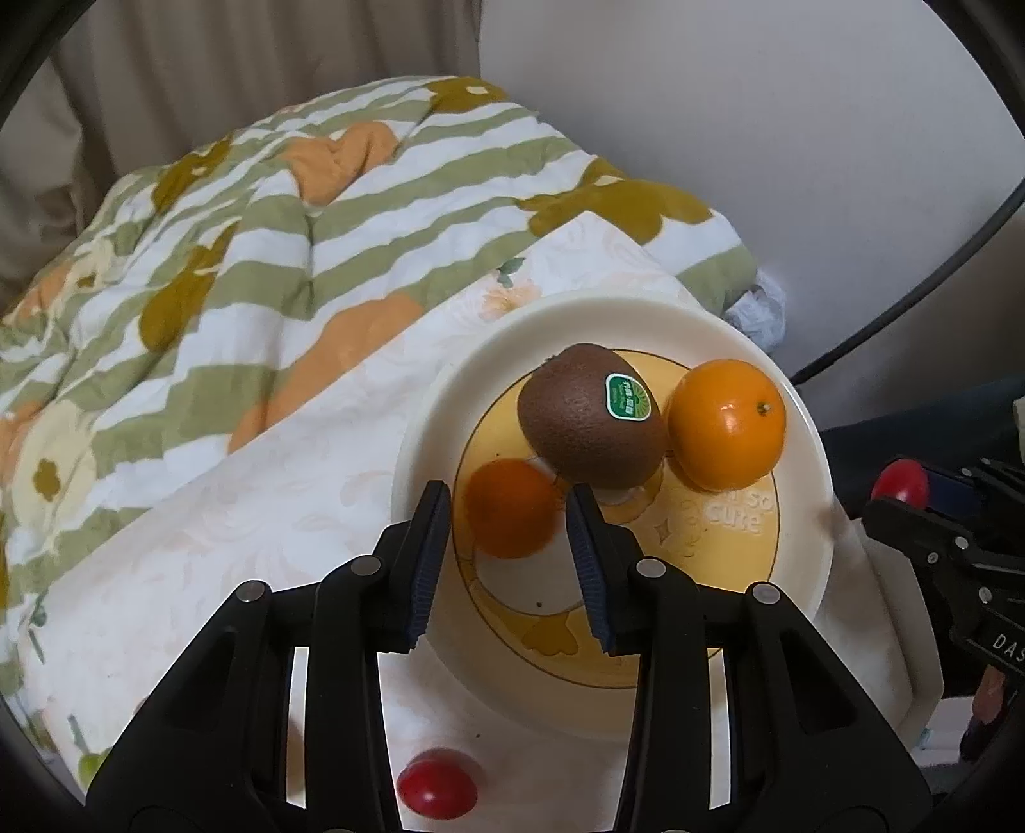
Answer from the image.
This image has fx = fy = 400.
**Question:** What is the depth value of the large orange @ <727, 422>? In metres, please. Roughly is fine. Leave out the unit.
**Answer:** 0.14

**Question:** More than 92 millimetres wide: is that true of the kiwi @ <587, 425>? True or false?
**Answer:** false

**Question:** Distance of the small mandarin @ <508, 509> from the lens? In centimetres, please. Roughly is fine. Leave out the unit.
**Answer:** 14

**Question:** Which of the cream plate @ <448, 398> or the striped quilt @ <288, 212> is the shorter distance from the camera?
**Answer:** cream plate

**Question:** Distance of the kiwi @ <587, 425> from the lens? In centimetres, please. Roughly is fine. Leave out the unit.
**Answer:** 14

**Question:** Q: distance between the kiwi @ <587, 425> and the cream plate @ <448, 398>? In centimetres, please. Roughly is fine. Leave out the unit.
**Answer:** 6

